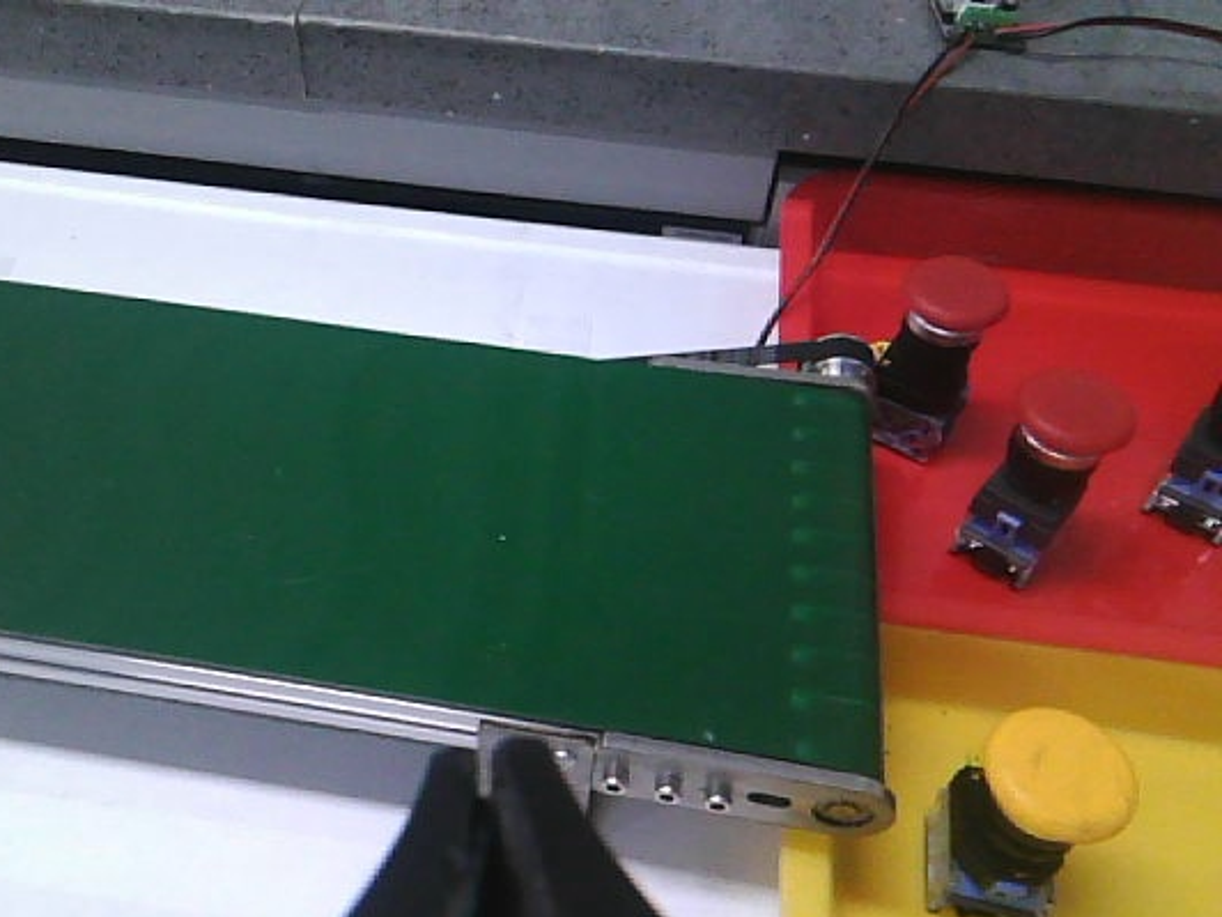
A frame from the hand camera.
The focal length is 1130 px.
From the middle of the image, which direction, right or left, should a sideways sweep go so that it reaches the border having never met the red tray @ (1112, 276)? Left.
If the image were flipped top to bottom before planning, on which side, left or right, would the yellow cap @ (1062, 780) appear? Right.
